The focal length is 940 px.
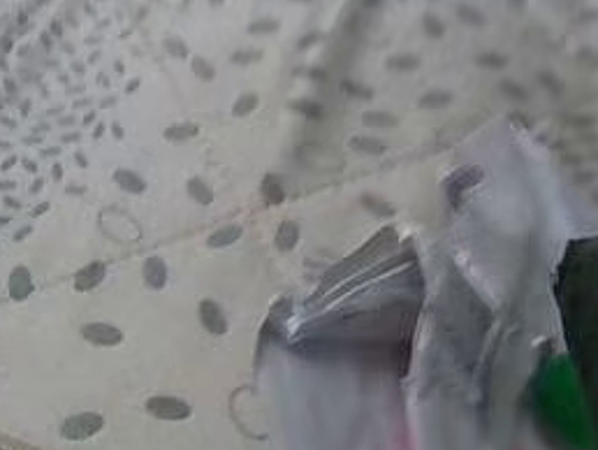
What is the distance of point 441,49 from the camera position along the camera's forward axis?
254mm

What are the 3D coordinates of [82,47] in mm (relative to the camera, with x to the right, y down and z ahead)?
(-58, -48, 247)

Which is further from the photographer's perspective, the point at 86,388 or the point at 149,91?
the point at 149,91

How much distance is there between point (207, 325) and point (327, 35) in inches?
3.69

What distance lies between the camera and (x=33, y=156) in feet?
0.738

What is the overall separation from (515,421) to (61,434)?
0.090 m

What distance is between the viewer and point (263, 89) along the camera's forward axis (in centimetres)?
24.1

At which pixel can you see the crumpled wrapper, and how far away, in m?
(450, 381), 0.164 m

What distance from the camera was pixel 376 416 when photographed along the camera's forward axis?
0.183 metres

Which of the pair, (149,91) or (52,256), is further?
(149,91)

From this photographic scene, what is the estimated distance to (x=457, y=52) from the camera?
254 millimetres

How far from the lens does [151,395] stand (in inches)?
7.53

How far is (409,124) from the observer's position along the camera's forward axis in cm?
23.8

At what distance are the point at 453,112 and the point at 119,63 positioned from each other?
87mm

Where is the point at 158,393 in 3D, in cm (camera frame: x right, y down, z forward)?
(-2.9, 3.4, 19.2)

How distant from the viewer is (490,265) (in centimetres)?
16.8

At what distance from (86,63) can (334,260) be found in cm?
8.7

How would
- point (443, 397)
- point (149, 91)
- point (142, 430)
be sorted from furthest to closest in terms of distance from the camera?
point (149, 91) > point (142, 430) > point (443, 397)
